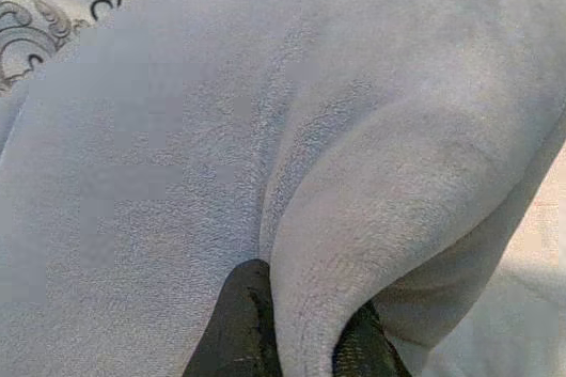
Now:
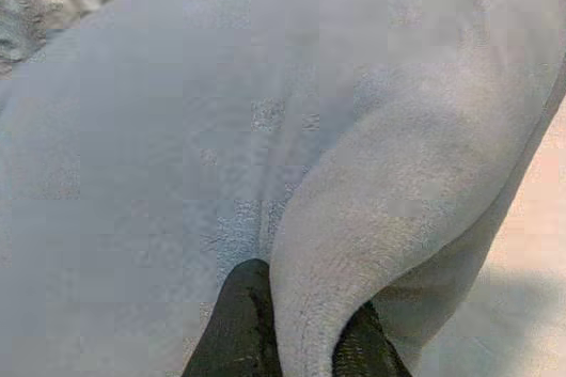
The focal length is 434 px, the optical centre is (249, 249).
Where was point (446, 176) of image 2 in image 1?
moved
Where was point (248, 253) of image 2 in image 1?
moved
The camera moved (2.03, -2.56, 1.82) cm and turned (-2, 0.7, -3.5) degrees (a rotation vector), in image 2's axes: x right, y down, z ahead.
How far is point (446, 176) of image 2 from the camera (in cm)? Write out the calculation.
In image 1: it moved, so can't triangulate
Depth by eye ~ 7.8 cm
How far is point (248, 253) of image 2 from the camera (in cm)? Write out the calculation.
In image 1: it moved, so can't triangulate
Depth by eye ~ 10.0 cm
